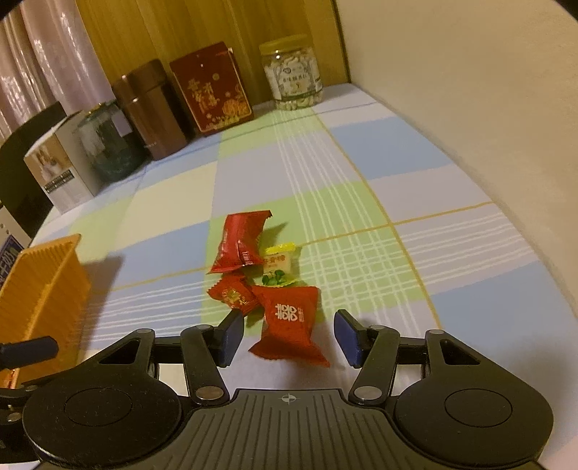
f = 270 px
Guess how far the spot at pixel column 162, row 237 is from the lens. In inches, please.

11.8in.

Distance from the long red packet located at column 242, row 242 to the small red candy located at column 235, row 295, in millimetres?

45mm.

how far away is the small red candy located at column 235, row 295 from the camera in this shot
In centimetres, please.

19.5cm.

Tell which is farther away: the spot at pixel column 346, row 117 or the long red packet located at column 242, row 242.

The spot at pixel column 346, row 117.

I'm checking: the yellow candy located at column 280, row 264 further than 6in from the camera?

Yes.

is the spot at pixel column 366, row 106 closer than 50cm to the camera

Yes.

